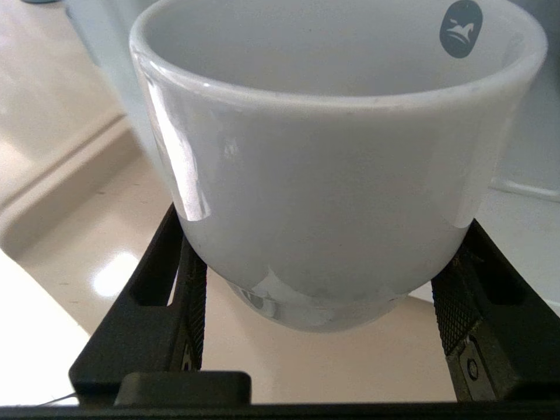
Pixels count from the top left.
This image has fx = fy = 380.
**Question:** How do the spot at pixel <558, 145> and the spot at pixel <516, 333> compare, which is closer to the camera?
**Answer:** The spot at pixel <516, 333>.

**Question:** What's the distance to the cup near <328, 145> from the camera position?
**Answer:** 5.1 cm.

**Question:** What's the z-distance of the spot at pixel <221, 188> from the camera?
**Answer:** 6.4 cm.

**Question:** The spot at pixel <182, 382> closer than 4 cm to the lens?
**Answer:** No.

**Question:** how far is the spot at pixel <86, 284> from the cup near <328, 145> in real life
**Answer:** 27.4 cm.

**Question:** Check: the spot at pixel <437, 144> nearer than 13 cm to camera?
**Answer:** Yes.

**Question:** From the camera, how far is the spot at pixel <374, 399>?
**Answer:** 20.4 cm.

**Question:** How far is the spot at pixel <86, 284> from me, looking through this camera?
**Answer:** 27.3 cm.

